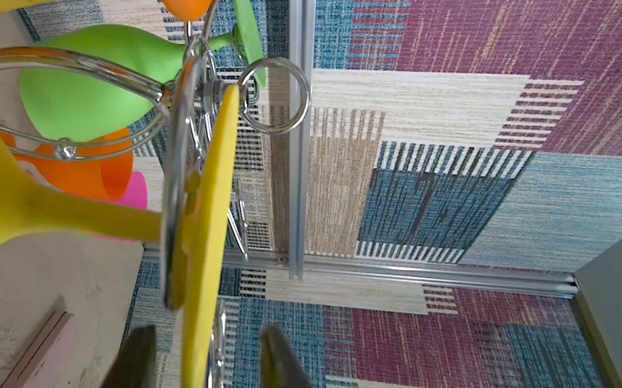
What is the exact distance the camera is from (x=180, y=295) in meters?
0.094

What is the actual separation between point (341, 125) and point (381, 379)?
0.516 metres

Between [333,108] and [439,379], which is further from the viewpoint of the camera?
[439,379]

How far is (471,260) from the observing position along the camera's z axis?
100.0cm

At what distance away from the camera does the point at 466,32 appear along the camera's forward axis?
1.733ft

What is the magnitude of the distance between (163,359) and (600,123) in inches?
34.24

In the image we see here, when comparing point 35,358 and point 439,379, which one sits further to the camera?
point 439,379

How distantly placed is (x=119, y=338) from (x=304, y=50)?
702 mm

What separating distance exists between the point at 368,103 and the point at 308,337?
0.536 meters

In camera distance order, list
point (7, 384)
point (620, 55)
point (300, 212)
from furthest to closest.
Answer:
point (300, 212) → point (620, 55) → point (7, 384)

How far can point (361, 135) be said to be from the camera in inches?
27.02

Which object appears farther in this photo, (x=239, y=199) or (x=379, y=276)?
(x=379, y=276)

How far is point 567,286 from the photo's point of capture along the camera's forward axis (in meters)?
1.039

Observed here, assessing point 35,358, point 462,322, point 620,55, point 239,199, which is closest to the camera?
point 35,358

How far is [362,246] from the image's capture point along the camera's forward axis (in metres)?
0.977

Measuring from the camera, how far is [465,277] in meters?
1.024

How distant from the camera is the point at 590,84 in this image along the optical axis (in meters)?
0.597

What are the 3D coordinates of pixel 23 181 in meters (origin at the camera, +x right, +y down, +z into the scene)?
(-0.065, -0.002, 0.082)

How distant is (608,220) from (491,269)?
237 mm

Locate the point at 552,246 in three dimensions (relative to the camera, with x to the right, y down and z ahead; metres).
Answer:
(0.437, 0.077, 0.935)

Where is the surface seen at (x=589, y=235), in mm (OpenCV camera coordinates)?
(476, 55, 894)

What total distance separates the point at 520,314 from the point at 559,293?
97mm

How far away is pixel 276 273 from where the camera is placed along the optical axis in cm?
102.3
